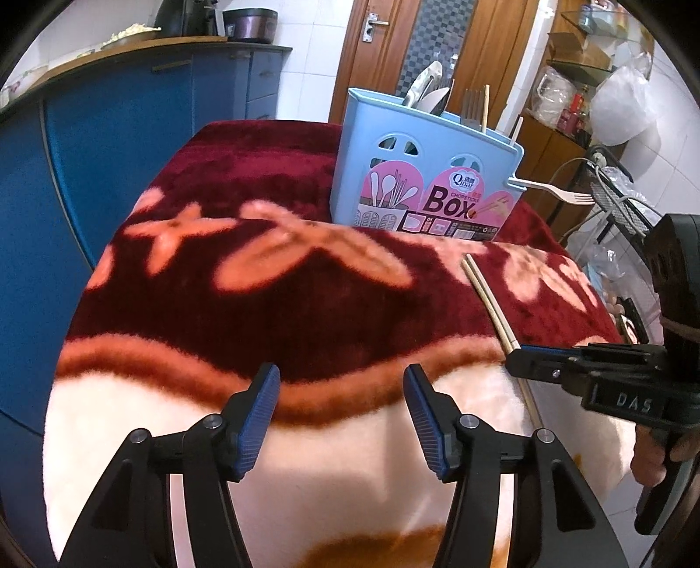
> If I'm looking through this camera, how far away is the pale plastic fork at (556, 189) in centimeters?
Approx. 20.2 centimeters.
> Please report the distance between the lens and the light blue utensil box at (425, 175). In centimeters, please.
Approx. 19.4 centimeters.
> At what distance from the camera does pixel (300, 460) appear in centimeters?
Approx. 10.7 centimeters.
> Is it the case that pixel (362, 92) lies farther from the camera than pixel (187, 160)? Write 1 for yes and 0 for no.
0
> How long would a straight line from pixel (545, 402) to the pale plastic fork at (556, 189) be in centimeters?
Approx. 21.4 centimeters.
